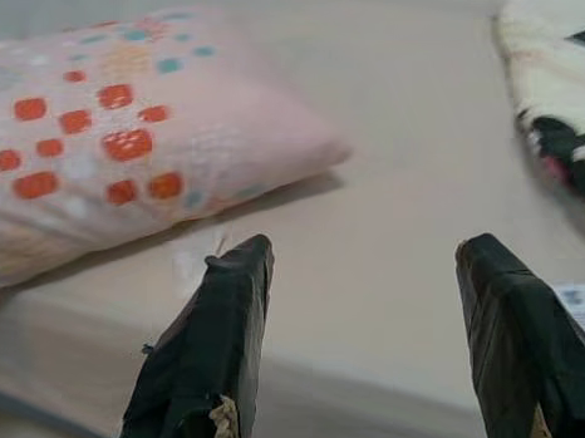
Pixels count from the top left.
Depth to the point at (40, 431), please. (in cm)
About 91.2 centimeters.
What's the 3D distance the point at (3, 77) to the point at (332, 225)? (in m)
About 0.395 meters.
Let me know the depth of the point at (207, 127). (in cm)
About 54.8 centimeters.
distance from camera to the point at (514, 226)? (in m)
About 0.624 meters.
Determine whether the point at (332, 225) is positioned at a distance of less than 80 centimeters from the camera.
Yep.
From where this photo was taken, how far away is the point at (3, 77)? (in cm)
About 54.7 centimeters.
